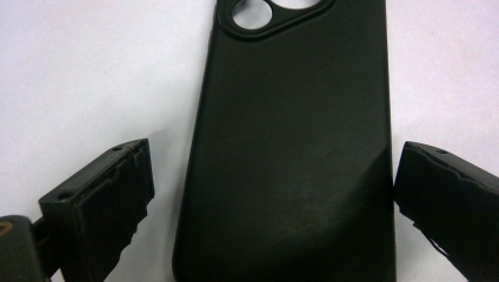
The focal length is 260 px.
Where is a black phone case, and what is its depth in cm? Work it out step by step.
Pixel: (286, 220)
Edges: (193, 140), (390, 140)
Apparent size = 390 - 193 = 197 px
Physical size ≈ 7.5 cm
Depth = focal length * physical size / apparent size = 260 * 7.5 / 197 = 9.9 cm
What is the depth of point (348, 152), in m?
0.096
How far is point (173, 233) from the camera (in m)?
0.100
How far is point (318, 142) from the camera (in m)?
0.097
